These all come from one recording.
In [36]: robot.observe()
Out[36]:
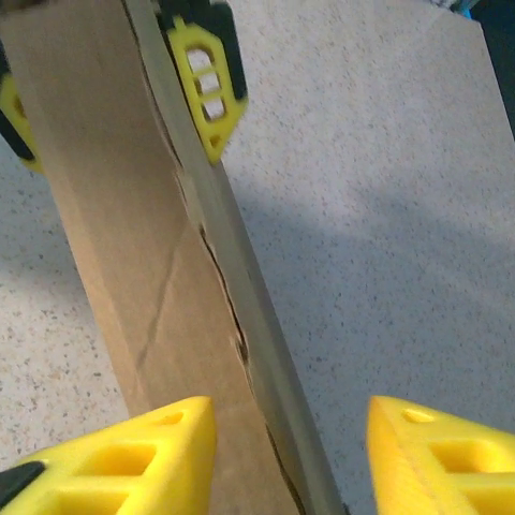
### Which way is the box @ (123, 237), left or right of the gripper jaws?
Pretty sure it's left.

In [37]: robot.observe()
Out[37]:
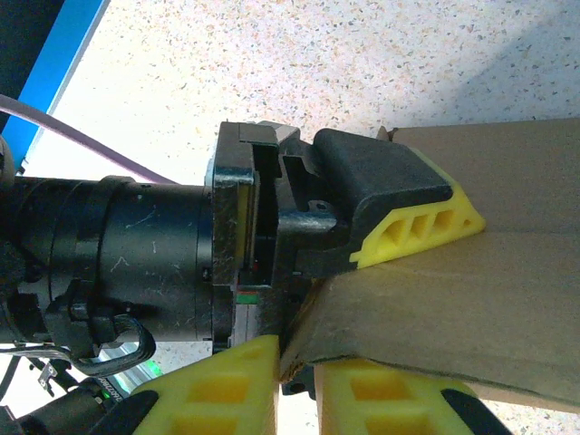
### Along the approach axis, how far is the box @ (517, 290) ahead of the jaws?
0.6 centimetres along the approach axis.

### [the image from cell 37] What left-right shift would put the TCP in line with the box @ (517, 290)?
Maybe 5.7 centimetres to the right.

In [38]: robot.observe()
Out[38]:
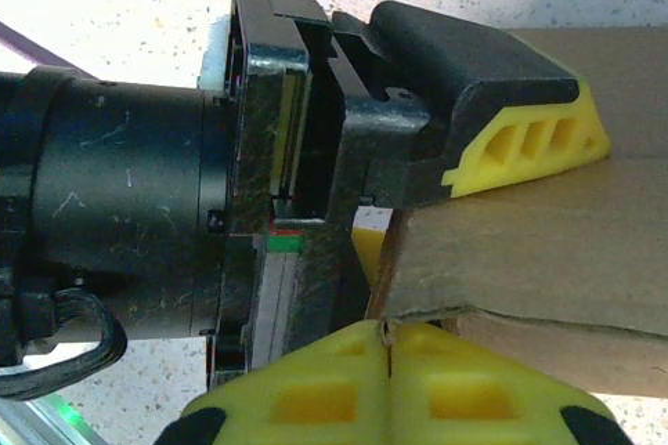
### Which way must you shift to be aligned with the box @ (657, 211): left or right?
Right, no doubt.

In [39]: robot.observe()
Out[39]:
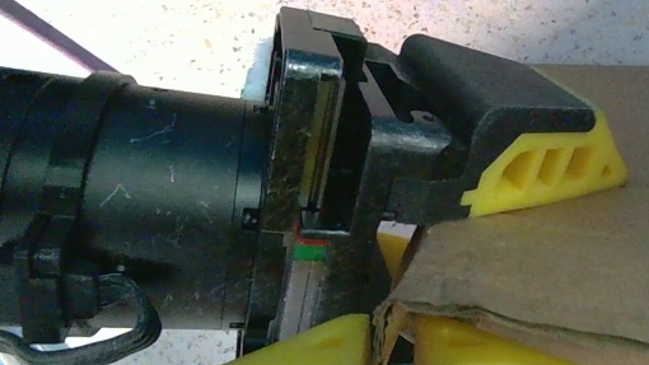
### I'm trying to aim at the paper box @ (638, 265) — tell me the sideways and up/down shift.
4.8 centimetres to the right and 1.0 centimetres up to line up with the paper box @ (638, 265).

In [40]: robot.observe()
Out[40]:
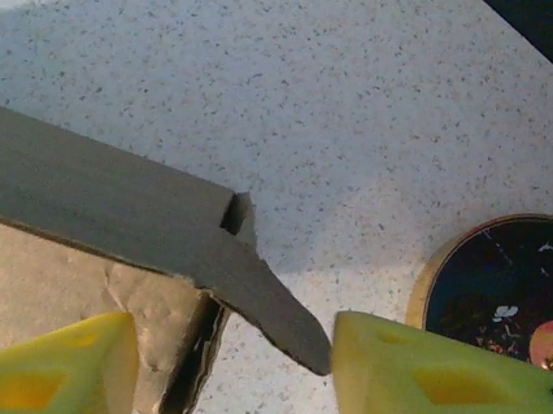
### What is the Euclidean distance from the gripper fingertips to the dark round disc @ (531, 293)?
Roughly 25.3 centimetres.

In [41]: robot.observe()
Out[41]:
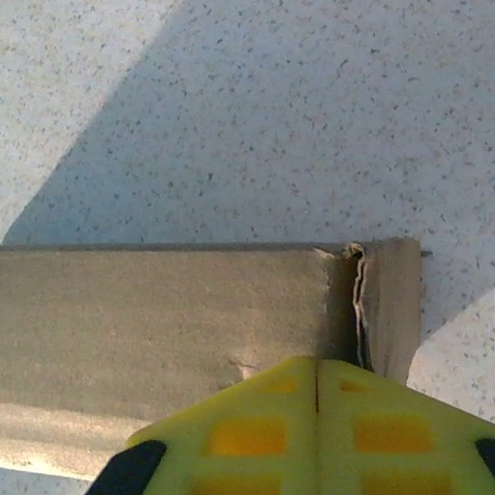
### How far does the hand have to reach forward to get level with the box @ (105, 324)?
3.1 centimetres from the fingertips.

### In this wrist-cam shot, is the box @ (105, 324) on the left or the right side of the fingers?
For the box @ (105, 324), it's left.

